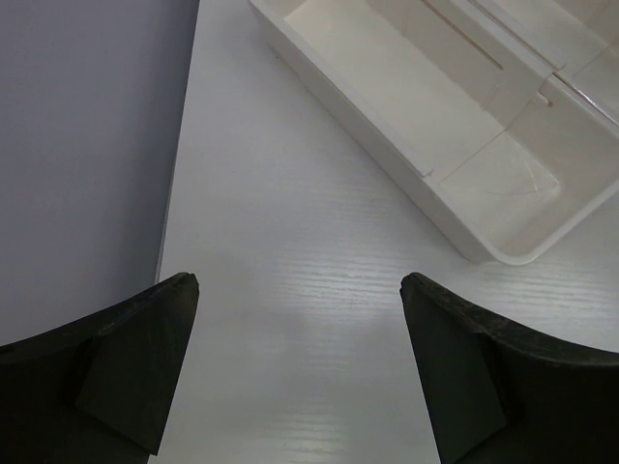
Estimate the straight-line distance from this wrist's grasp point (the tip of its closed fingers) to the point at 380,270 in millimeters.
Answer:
125

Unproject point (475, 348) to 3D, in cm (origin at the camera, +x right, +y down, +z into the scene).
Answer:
(3.6, 2.5, 8.3)

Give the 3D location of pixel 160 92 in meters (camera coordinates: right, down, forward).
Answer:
(-0.128, -0.122, 0.317)

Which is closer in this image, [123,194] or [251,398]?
[251,398]

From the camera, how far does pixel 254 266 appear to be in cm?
27.5

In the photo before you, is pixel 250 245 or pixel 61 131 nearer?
pixel 250 245

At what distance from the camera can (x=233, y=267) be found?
0.909ft

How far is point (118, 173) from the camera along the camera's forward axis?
0.992ft

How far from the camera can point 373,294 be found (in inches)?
10.23

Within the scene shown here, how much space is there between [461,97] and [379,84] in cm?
6.1

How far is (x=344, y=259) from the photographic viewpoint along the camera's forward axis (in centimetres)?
26.8

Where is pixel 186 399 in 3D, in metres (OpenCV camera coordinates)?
(-0.088, 0.113, 0.261)

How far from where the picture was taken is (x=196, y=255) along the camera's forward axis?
0.282m

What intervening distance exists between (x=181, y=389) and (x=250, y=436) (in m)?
0.058

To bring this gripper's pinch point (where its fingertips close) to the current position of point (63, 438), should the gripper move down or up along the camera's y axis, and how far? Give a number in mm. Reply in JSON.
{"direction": "down", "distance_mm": 23}

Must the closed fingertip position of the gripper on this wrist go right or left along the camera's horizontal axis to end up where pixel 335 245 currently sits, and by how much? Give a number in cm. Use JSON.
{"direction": "right", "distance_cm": 2.2}

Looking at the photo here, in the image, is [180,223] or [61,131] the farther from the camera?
[61,131]

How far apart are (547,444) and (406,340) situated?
0.193m

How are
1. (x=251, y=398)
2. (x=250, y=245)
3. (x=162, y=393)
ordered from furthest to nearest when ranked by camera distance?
(x=250, y=245), (x=251, y=398), (x=162, y=393)

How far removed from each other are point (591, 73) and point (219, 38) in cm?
28.9

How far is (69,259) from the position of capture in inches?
11.58

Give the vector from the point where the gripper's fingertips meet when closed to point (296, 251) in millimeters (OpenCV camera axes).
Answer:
(-6, -6, 124)

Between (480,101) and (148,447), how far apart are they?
282 mm

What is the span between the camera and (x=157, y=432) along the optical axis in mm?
113

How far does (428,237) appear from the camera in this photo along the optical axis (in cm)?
26.3

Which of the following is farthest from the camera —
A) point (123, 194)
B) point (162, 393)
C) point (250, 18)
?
point (250, 18)

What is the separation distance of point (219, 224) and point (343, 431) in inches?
6.62
